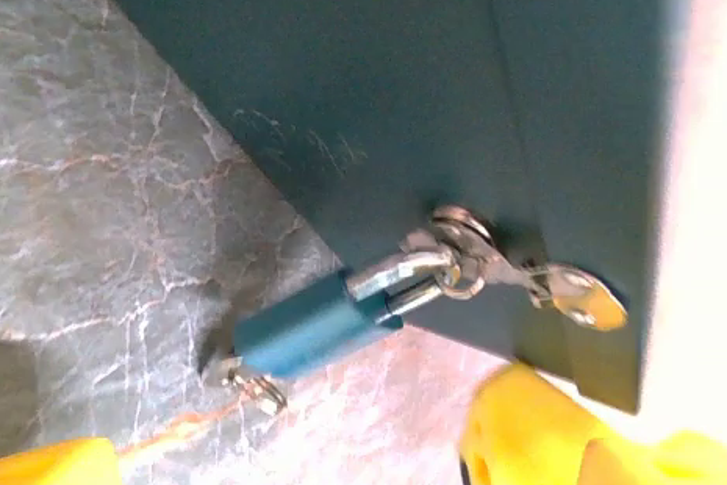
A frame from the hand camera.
- Does a move to the right take the gripper away from the hasp near 466,240? True or false?
- False.
- Measured from the hasp near 466,240, is the box near 363,36 up or down in the camera frame?
- Up.
